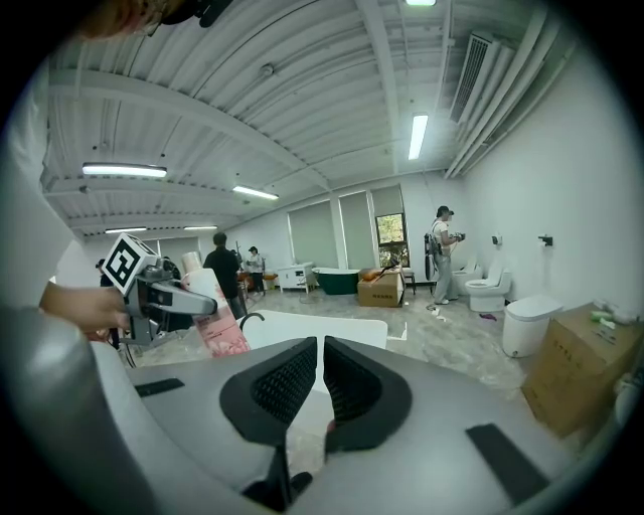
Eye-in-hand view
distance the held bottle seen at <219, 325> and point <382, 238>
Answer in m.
roughly 4.28 metres
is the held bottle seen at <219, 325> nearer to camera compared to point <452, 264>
yes
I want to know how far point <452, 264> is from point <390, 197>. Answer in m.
roughly 2.33 metres
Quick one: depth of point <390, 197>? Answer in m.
roughly 3.70 metres
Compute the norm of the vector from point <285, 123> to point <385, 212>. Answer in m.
roughly 3.19 metres
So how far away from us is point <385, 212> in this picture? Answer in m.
roughly 3.81 metres
